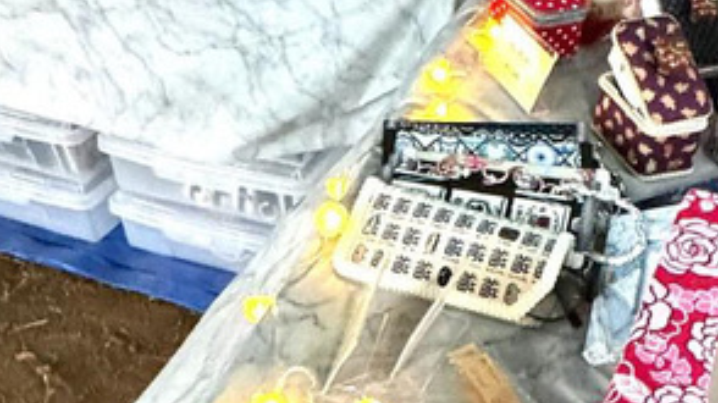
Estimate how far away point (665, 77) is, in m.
1.590
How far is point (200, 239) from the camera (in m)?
2.836
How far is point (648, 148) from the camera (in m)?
1.604
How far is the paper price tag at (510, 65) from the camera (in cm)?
177.8
